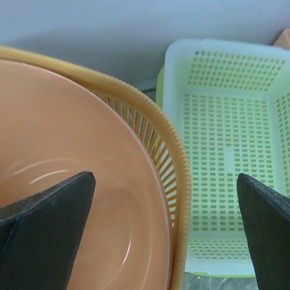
Input: Can you tell me the distance from the gripper's fingers to the smooth peach liner at (11, 139)? Use inches.
Output: 5.2 inches
